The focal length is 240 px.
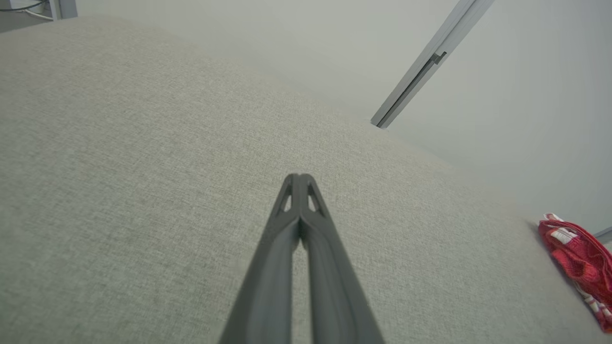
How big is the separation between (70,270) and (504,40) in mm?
845

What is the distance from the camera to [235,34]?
64.1 cm

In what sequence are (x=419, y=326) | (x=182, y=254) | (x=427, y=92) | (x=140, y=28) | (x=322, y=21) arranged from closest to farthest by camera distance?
(x=182, y=254) → (x=419, y=326) → (x=140, y=28) → (x=322, y=21) → (x=427, y=92)

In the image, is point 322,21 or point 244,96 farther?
point 322,21

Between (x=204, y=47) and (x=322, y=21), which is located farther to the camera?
(x=204, y=47)

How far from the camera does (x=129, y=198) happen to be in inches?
6.80

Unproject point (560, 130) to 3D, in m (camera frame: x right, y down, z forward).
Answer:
(0.762, -0.099, 0.671)

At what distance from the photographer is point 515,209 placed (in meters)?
0.444

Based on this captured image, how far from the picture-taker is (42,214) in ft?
0.474

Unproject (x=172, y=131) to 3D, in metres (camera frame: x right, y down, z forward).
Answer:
(-0.130, -0.032, 0.228)

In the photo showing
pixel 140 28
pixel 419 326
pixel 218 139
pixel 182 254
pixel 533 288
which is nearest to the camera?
pixel 182 254

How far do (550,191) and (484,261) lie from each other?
0.837 metres

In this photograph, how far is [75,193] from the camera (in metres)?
0.160

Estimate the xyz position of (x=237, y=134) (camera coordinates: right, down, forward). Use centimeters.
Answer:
(-7.5, -3.3, 26.0)

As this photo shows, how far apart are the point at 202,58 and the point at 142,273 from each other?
32.0 centimetres

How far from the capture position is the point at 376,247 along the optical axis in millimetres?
228

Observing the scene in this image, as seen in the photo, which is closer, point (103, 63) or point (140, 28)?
point (103, 63)

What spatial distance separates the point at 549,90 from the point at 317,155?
74.9 centimetres

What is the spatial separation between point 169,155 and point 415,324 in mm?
259

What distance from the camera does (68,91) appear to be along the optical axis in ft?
0.705

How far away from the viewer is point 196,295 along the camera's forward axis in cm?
15.1

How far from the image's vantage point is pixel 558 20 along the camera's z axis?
20.20 inches

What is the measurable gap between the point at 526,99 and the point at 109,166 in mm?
913
